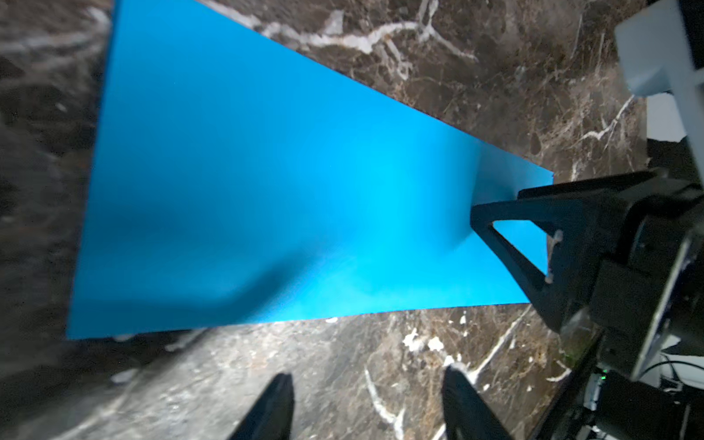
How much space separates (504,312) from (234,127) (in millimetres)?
227

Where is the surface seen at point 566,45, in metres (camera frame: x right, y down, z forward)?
(0.189, -0.144, 0.251)

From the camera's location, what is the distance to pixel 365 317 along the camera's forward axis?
158 millimetres

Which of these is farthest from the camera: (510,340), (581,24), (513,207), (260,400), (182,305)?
(581,24)

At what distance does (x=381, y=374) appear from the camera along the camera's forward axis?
0.549ft

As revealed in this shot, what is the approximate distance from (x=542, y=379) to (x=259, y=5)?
1.159 ft

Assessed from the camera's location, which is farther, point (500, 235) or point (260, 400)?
point (500, 235)

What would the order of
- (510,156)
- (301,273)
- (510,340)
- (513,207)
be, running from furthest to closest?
(510,340) > (510,156) > (513,207) > (301,273)

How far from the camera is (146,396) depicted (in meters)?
0.109

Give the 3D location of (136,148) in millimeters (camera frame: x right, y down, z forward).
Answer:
(-70, -22, 100)

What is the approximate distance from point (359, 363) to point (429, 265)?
0.066 metres

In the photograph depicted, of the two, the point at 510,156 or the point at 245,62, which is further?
the point at 510,156

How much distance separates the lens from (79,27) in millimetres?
91

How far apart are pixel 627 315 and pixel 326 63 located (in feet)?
0.523

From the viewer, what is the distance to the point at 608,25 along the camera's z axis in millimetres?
296

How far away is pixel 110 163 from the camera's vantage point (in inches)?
3.81

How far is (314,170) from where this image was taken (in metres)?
0.134

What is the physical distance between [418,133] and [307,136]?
67mm

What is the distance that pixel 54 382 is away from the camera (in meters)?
0.096

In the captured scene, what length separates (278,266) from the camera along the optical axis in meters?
0.128

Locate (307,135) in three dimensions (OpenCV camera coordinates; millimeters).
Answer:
(-19, -35, 130)

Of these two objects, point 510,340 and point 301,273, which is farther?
point 510,340
